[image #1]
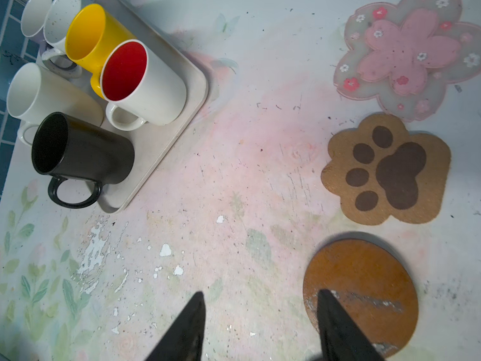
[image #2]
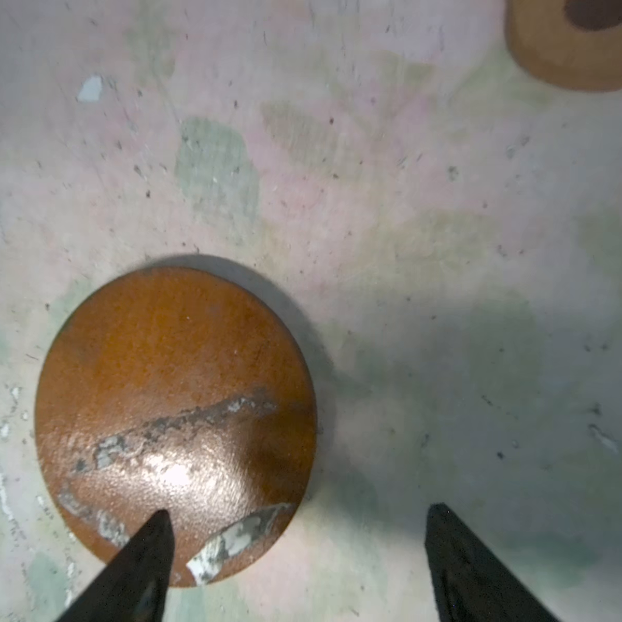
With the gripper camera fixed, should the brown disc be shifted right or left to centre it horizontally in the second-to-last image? left
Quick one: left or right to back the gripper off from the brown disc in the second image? right
